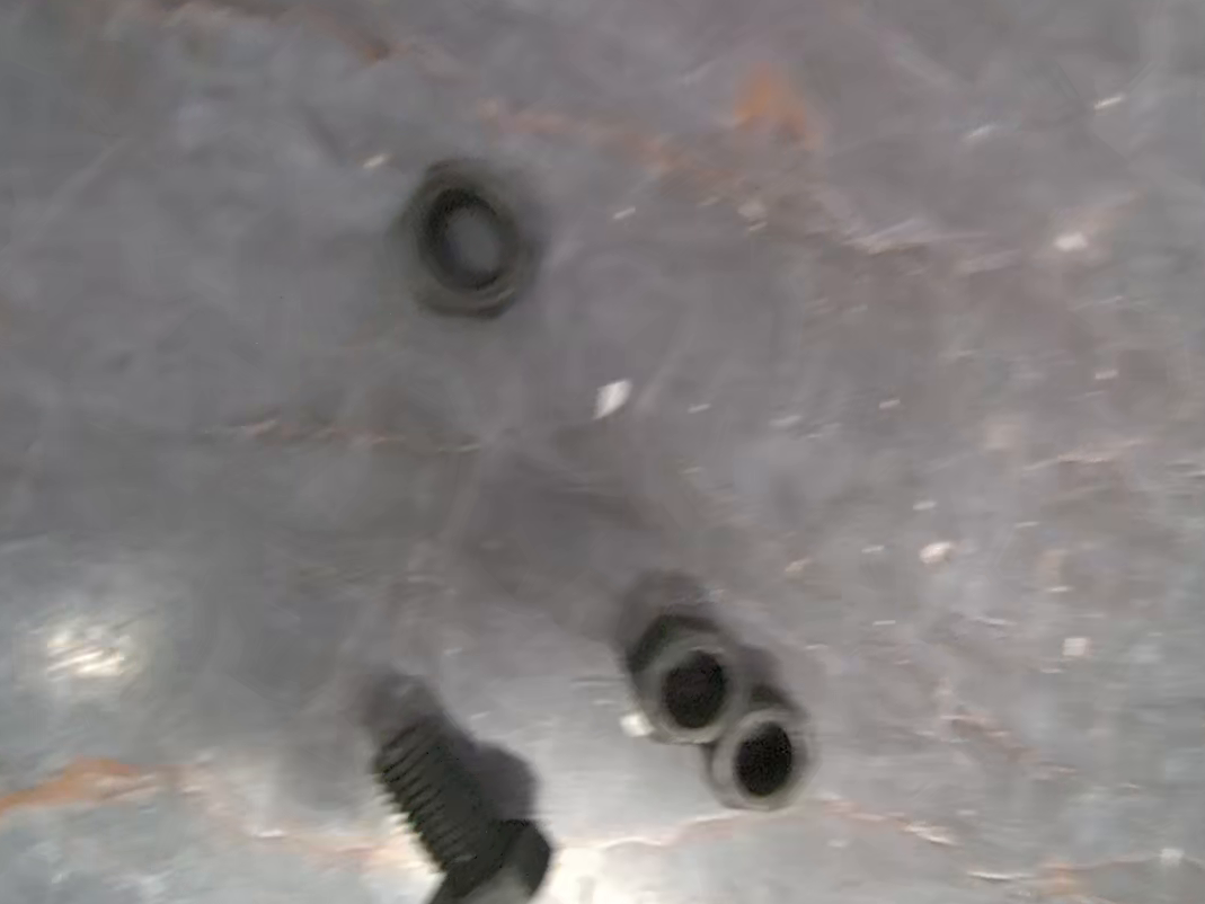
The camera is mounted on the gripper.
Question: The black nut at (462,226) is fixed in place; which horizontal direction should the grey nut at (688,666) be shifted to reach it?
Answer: left

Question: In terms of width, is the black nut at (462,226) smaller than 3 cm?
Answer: yes

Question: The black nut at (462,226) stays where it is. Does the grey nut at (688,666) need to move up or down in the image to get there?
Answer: up

